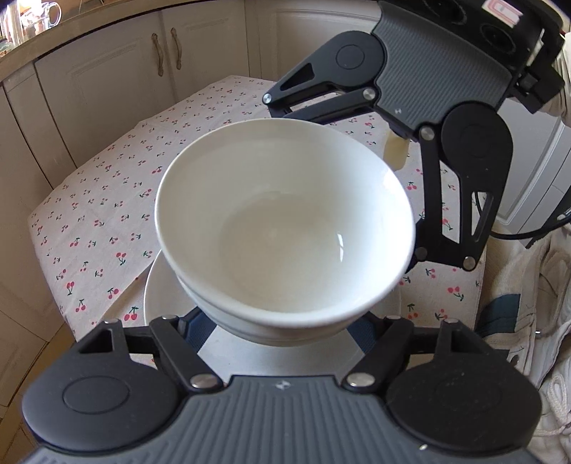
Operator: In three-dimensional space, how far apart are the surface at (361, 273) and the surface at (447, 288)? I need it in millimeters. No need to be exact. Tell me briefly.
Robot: Just about 151 mm.
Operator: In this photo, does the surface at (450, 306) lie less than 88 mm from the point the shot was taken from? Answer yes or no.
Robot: no
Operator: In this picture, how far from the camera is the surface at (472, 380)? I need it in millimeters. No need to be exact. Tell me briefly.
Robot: About 50 mm.
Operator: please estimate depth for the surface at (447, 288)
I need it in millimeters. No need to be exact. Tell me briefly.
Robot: About 213 mm.
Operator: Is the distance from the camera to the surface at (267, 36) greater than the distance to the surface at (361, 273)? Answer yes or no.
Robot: yes
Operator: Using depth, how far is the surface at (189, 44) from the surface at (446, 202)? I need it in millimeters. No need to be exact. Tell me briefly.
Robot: I'd say 829 mm.
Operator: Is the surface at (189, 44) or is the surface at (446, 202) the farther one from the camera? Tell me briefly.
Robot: The surface at (189, 44) is deeper.
